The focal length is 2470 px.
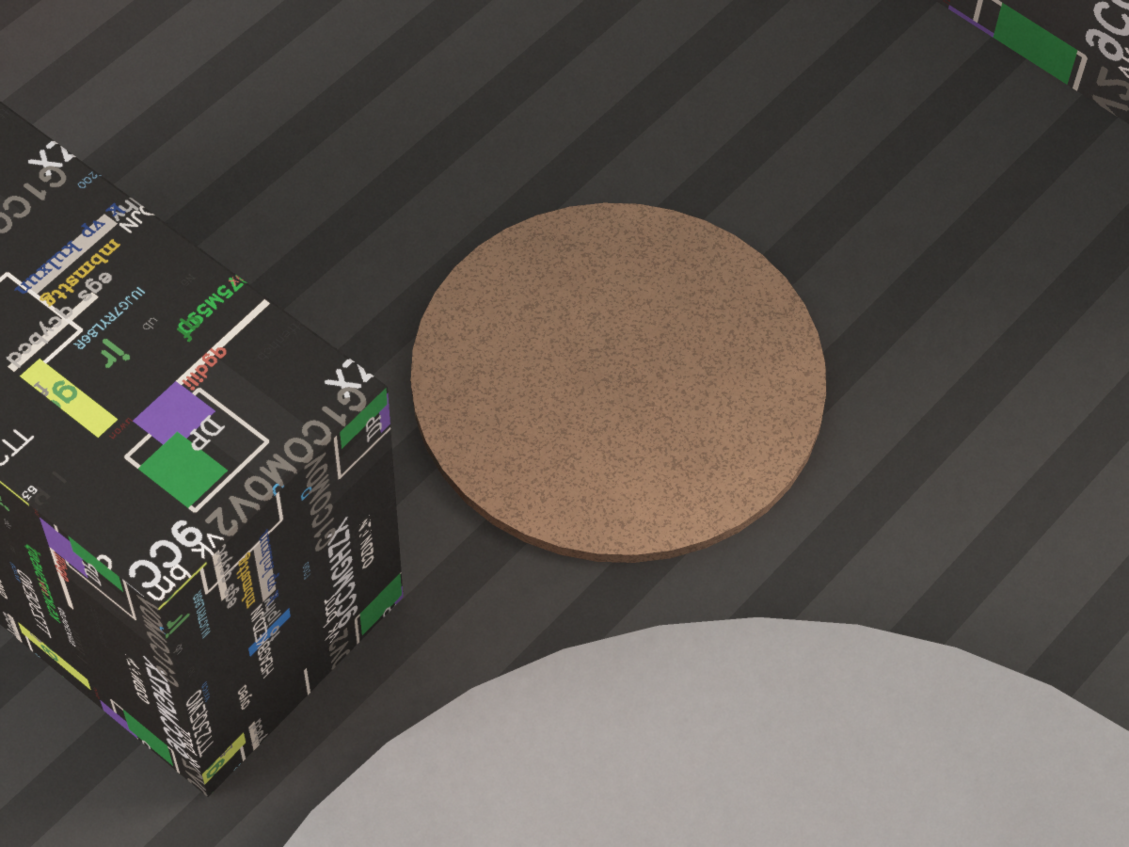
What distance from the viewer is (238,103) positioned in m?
0.663

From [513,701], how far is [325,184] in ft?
0.543

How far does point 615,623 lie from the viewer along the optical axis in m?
0.585

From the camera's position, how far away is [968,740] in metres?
0.555

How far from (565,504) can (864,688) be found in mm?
87

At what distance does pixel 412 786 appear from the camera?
54.4 centimetres

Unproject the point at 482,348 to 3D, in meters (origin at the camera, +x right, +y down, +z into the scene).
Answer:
(-0.021, -0.019, 0.619)

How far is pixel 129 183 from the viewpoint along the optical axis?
2.127 feet

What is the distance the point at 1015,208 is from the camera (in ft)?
2.133

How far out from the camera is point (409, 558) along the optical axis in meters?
0.593

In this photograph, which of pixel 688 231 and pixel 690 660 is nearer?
pixel 690 660

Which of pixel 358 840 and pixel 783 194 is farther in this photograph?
pixel 783 194

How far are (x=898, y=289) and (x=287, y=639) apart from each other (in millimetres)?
192

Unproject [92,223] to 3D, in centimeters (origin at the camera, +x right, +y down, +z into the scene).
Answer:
(-10.0, -4.2, 52.4)

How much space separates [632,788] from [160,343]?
14.5 cm

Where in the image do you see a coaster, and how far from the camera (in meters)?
(618, 382), 0.615 meters

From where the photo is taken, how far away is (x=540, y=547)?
59.5cm

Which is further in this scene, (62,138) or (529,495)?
(62,138)
